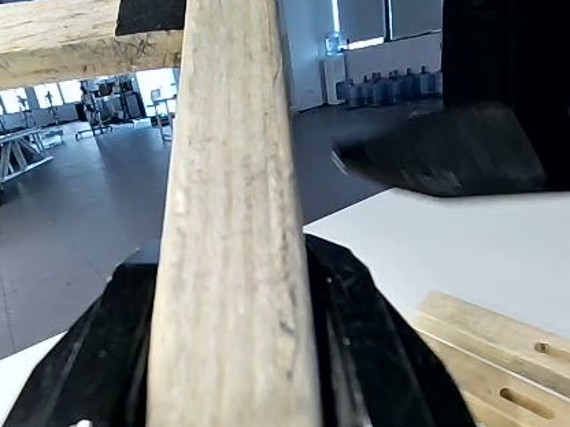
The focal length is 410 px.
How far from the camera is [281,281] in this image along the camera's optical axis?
60mm

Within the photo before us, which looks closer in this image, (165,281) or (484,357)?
(165,281)

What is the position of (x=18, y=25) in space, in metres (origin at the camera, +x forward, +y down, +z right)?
(0.129, -0.060, -0.085)

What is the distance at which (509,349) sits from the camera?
1.027ft

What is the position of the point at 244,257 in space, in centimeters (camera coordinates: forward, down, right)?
(6.2, 0.7, -0.6)

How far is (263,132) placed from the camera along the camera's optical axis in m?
0.07

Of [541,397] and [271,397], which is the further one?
[541,397]

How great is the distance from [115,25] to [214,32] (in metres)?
0.05

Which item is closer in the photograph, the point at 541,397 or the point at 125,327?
the point at 125,327

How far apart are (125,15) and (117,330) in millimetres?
108

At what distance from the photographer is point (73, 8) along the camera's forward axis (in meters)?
0.13

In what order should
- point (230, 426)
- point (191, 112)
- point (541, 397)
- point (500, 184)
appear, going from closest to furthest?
point (230, 426)
point (191, 112)
point (500, 184)
point (541, 397)

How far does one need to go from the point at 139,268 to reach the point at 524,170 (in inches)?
4.05

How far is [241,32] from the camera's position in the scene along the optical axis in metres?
0.09

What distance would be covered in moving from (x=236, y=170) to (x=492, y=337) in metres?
0.32

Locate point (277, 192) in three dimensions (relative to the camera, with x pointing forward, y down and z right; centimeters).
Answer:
(6.8, -0.3, -0.1)

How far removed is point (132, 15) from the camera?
0.13 metres

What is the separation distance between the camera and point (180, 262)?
0.06 metres

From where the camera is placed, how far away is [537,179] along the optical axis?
0.12 m

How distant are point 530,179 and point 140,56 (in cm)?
11.5

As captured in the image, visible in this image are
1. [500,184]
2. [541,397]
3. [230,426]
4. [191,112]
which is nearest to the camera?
[230,426]

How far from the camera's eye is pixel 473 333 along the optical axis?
1.099ft
